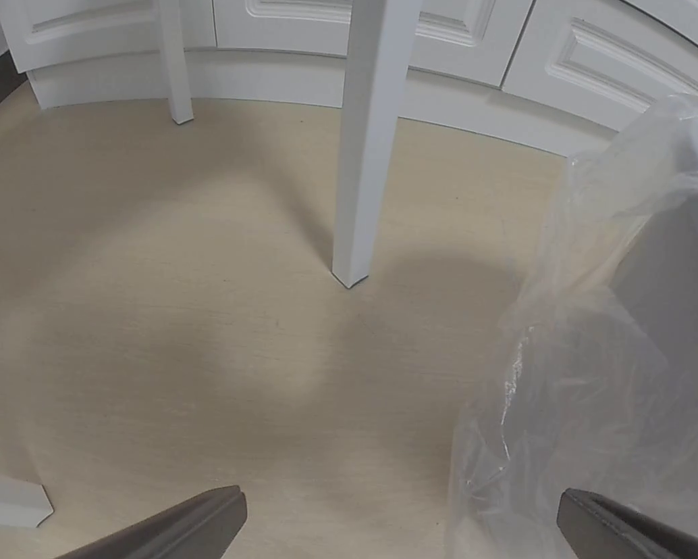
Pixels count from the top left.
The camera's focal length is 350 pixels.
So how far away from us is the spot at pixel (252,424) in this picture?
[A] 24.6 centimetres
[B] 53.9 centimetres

[A] 24.6 centimetres

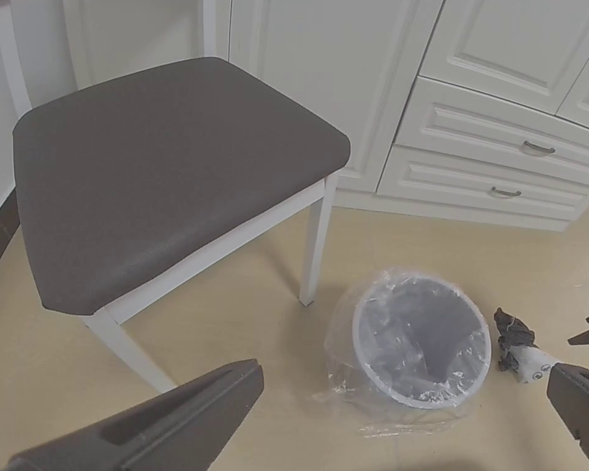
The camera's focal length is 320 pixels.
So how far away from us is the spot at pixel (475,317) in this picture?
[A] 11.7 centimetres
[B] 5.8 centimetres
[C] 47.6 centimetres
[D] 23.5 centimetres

[C] 47.6 centimetres

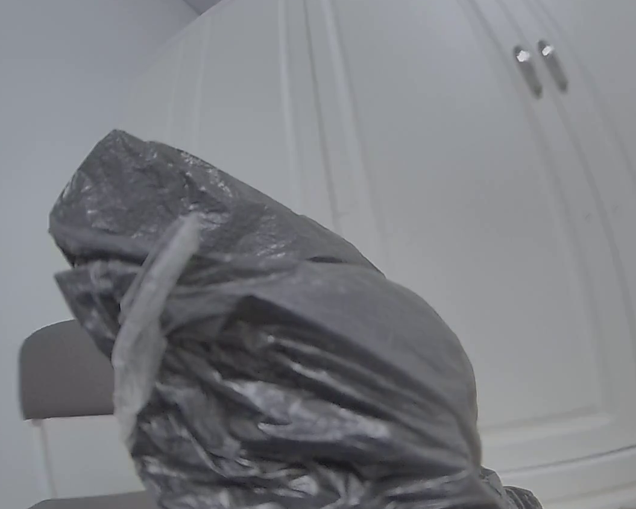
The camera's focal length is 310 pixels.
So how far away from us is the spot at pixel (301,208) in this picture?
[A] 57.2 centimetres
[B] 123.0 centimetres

[A] 57.2 centimetres

